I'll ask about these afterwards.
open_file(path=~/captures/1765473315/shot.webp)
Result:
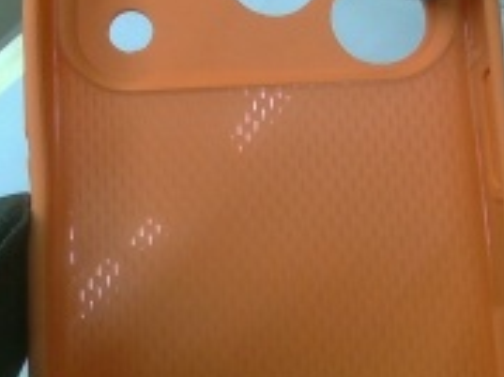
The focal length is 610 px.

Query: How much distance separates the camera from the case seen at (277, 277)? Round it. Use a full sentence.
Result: From the lens, the case seen at (277, 277) is about 9 cm away.
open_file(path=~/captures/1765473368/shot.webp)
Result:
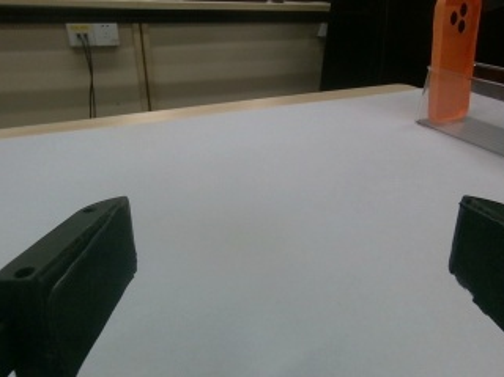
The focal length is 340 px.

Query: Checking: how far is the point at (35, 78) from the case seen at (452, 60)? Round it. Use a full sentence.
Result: Measured in 3D, the distance from the point at (35, 78) to the case seen at (452, 60) is 133 cm.
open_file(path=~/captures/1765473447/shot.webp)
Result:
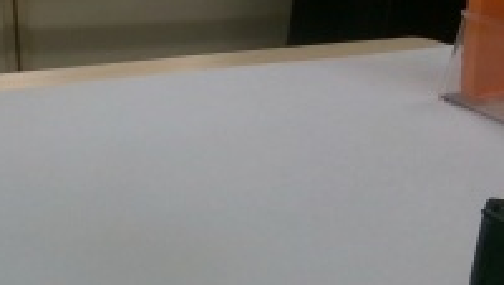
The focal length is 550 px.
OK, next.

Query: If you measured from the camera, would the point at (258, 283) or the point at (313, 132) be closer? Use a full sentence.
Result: Between the point at (258, 283) and the point at (313, 132), the one more in the foreground is the point at (258, 283).
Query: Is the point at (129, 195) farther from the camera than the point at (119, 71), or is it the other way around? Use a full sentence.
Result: Seen from the camera, of the point at (129, 195) and the point at (119, 71) the further one is the point at (119, 71).
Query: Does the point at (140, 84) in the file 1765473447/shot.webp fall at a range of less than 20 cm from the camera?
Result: no
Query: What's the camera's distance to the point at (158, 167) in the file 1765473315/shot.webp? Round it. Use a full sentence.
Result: The point at (158, 167) in the file 1765473315/shot.webp appears at a camera distance of 9 cm.
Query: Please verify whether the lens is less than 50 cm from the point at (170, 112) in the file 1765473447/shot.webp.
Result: yes
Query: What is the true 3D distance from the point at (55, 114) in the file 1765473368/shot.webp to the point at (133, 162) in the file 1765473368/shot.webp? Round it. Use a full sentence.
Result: The actual distance between the point at (55, 114) in the file 1765473368/shot.webp and the point at (133, 162) in the file 1765473368/shot.webp is close to 120 cm.
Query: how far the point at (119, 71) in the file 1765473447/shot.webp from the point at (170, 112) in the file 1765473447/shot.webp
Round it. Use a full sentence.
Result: The straight-line distance between the point at (119, 71) in the file 1765473447/shot.webp and the point at (170, 112) in the file 1765473447/shot.webp is 16 cm.
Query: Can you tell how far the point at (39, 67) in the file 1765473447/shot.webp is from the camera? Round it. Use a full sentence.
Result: The point at (39, 67) in the file 1765473447/shot.webp is at a depth of 152 cm.
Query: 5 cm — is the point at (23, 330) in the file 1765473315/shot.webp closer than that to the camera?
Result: no
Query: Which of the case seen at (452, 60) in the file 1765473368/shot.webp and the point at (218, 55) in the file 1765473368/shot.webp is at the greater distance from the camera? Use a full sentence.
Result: Of the two, the case seen at (452, 60) in the file 1765473368/shot.webp and the point at (218, 55) in the file 1765473368/shot.webp, the farther is the point at (218, 55) in the file 1765473368/shot.webp.
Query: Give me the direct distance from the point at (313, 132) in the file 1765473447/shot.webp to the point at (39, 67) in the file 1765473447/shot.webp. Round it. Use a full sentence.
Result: The vector from the point at (313, 132) in the file 1765473447/shot.webp to the point at (39, 67) in the file 1765473447/shot.webp has a length of 131 cm.
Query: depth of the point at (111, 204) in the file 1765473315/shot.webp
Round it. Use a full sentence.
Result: Seen from the camera, the point at (111, 204) in the file 1765473315/shot.webp lies at a depth of 9 cm.
